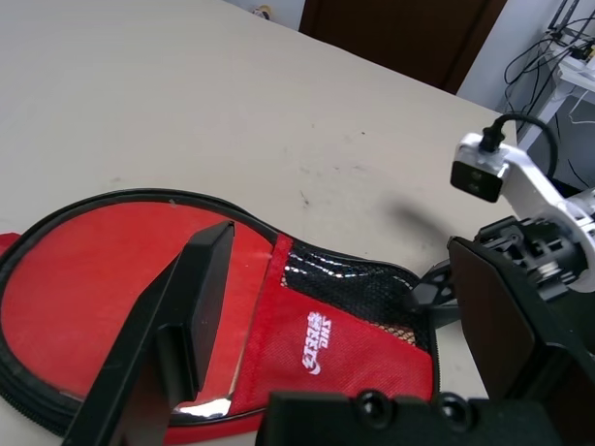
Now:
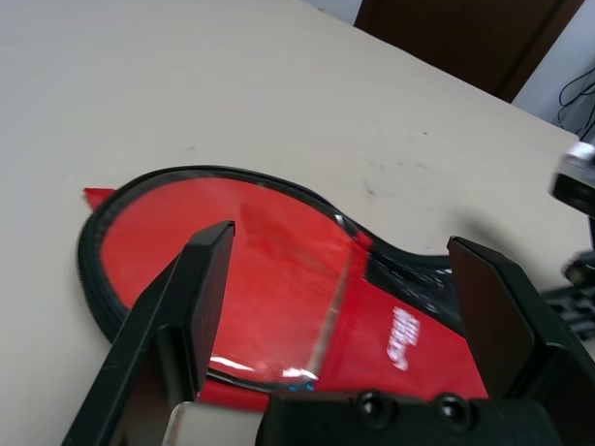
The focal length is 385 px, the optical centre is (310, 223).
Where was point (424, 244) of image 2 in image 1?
[363, 250]
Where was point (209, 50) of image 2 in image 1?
[133, 69]
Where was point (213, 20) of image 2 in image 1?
[137, 35]
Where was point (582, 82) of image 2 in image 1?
[524, 60]
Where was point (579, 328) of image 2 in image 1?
hidden
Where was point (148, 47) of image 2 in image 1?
[65, 71]
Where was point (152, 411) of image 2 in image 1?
on the gripper
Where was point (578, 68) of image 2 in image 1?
[518, 46]
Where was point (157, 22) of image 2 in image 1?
[75, 43]
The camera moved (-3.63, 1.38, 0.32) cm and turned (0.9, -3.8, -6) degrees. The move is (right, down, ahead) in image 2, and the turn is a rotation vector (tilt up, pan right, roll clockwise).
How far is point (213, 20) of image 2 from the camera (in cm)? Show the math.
Same point in image 1: (137, 35)
Lens distortion: small
With the camera's turn undone = (137, 35) rotated by (-0.9, 3.8, 6) degrees = (187, 32)
Parallax in x = 187 - 213 = -26 px
Pixels from centre = 187 - 310 = -123 px
Depth = (focal length * move right - pixels from centre * move ahead) / parallax = (385 * (-3.63) - (-123) * 0.32) / (-26) = (-1397.55 - (-39.36)) / (-26) = -1358.19 / (-26) = 52.2 cm
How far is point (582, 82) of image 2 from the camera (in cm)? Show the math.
Same point in image 1: (524, 60)
Lens distortion: small
With the camera's turn undone = (524, 60) rotated by (-0.9, 3.8, 6) degrees = (574, 86)
Parallax in x = 574 - 582 = -8 px, too small to triangulate
Depth ≈ 163.3 cm
